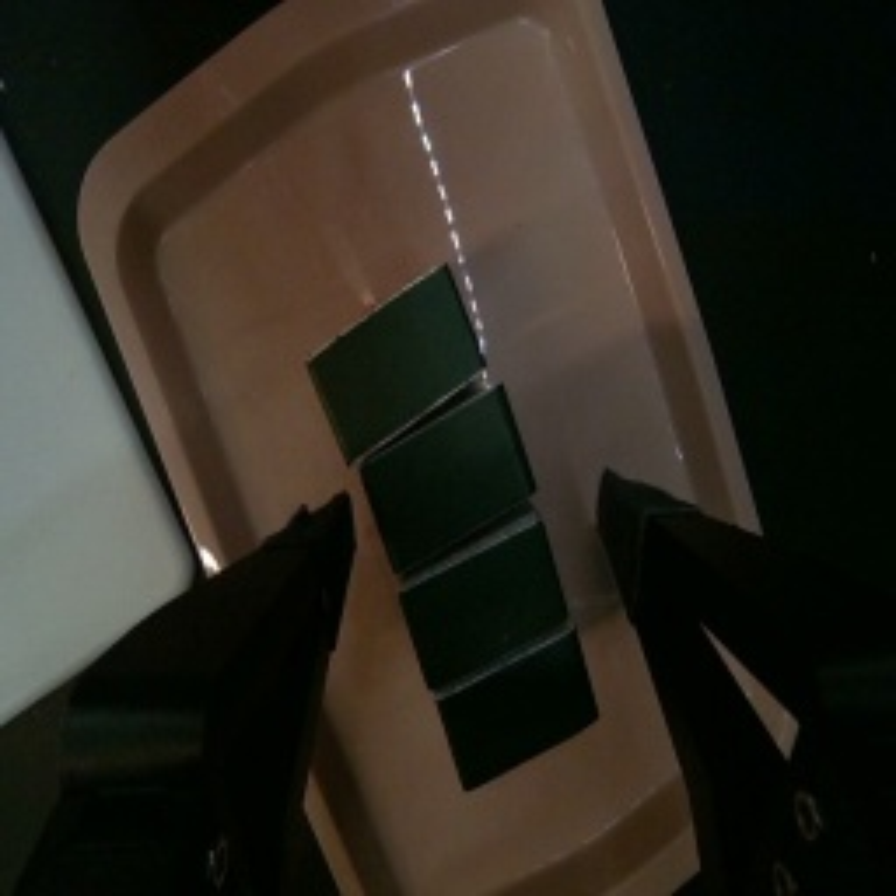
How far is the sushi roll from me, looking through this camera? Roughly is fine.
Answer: about 5 inches
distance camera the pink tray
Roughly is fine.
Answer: about 6 inches
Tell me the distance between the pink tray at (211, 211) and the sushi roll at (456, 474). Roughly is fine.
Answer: about 4 inches
